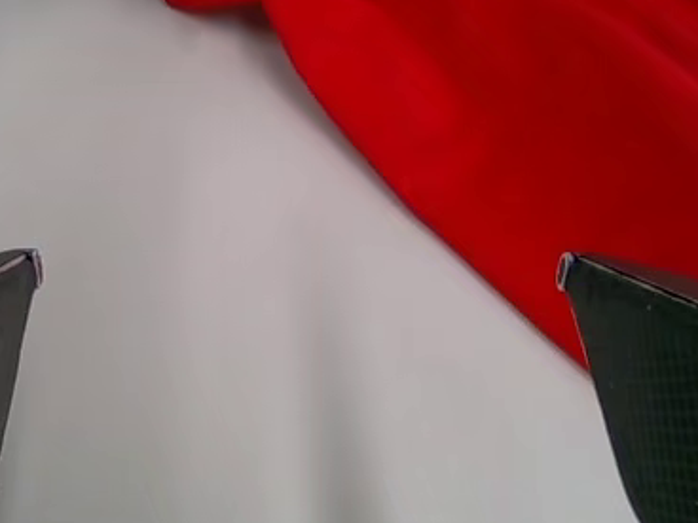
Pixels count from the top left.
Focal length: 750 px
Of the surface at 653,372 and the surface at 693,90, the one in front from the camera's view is the surface at 653,372.
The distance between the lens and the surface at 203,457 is 16 centimetres.
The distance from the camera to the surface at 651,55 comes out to 23 centimetres.
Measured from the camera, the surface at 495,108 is 23 centimetres away.
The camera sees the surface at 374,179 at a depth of 22 centimetres.
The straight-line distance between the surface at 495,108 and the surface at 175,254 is 11 centimetres.
